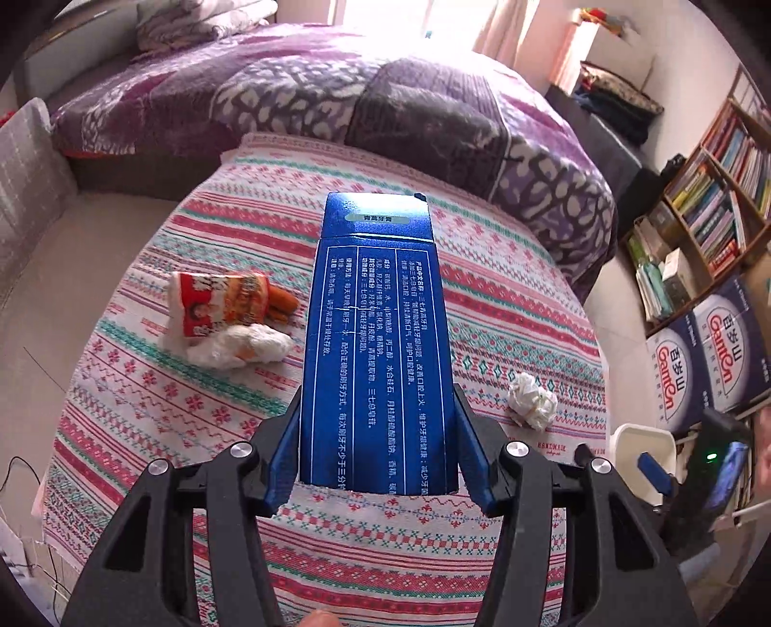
| proximity winner the long blue box at (375, 338) vs the crumpled tissue at (240, 345) | The long blue box. |
| distance from camera to the purple quilt at (298, 82) | 391 millimetres. |
| the long blue box at (375, 338) real width | 55 millimetres. |
| camera depth of the patterned tablecloth at (386, 555) | 184 millimetres. |
